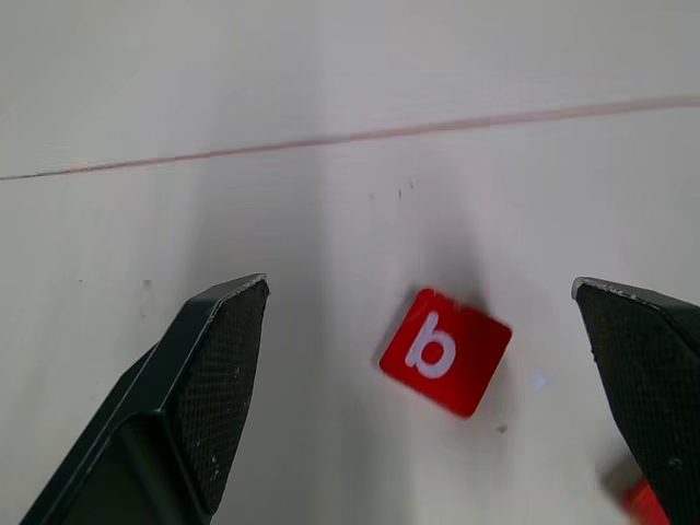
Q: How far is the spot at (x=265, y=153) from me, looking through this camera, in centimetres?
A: ~17.7 centimetres.
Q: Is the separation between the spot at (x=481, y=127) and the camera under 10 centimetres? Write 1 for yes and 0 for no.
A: 0
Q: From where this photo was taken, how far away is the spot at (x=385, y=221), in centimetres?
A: ~15.7 centimetres.
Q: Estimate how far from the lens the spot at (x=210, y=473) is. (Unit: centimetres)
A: ~6.8 centimetres.
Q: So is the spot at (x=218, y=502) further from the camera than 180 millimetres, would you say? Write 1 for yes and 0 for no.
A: 0
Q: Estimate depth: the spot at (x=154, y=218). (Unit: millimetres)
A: ~167 millimetres.
